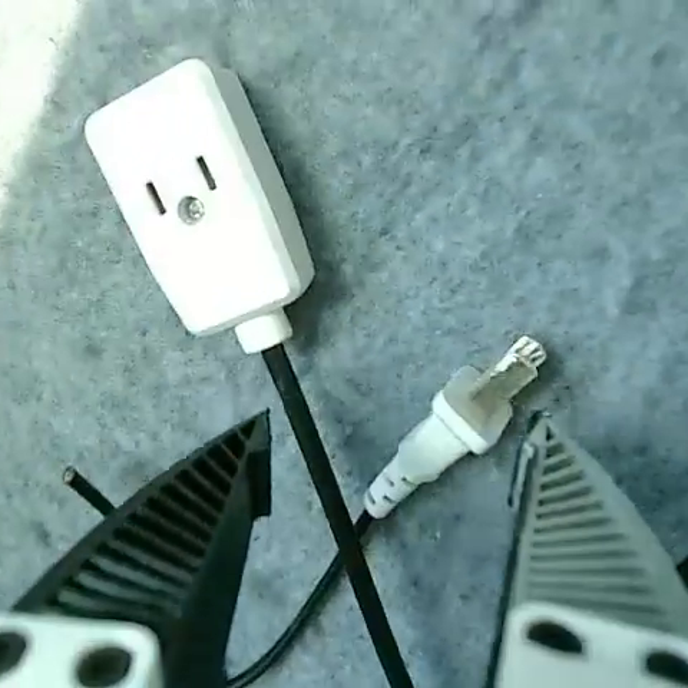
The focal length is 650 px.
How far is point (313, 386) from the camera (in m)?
0.157
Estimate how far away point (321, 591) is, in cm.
17.0
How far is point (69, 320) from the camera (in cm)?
16.8
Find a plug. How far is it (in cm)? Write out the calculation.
Location: (181, 149)
Endpoints: (149, 81), (275, 343)
Size in pixels = √((275 − 149)² + (343 − 81)²) = 291 px
Actual size ≈ 5.7 cm
Depth = focal length × actual size / size in pixels = 650 × 5.7 / 291 = 12.7 cm
